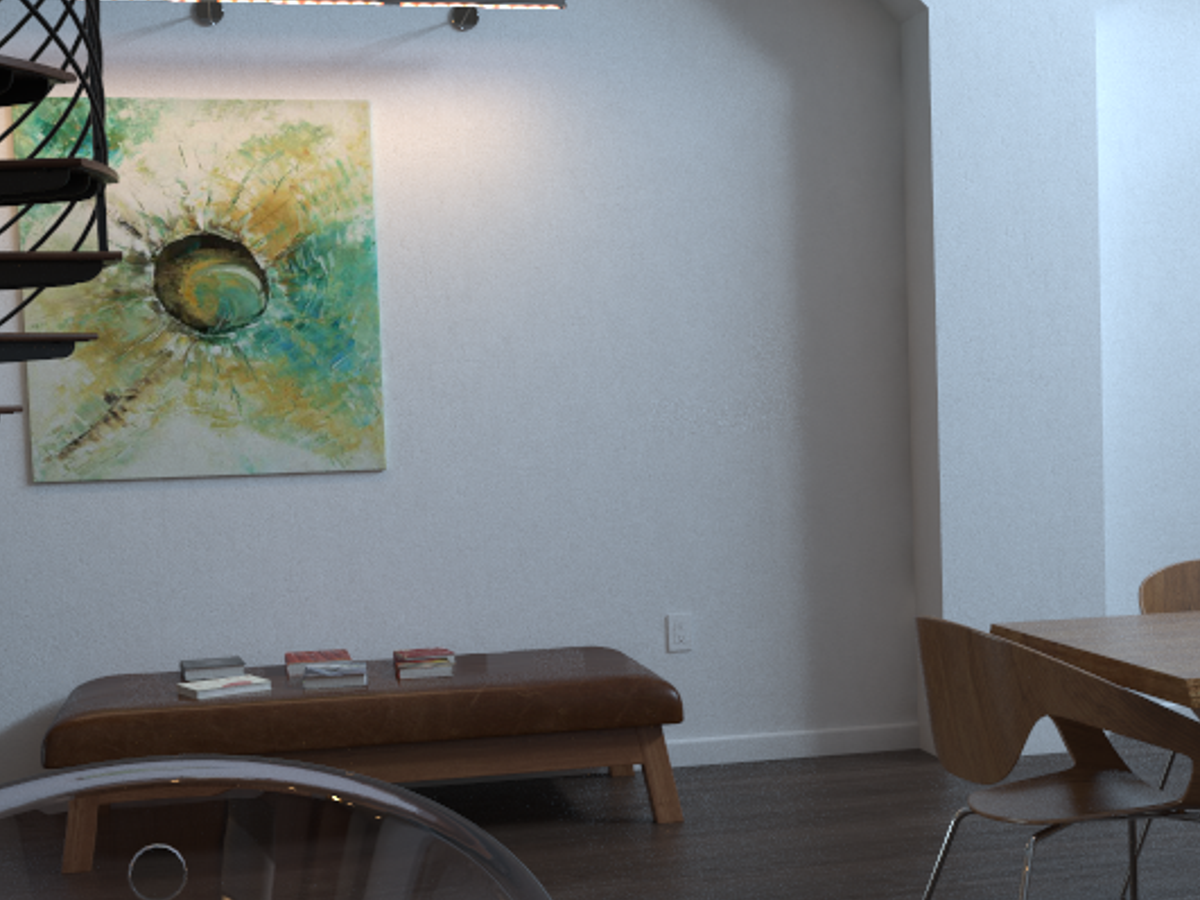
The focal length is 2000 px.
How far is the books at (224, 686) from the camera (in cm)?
587.4
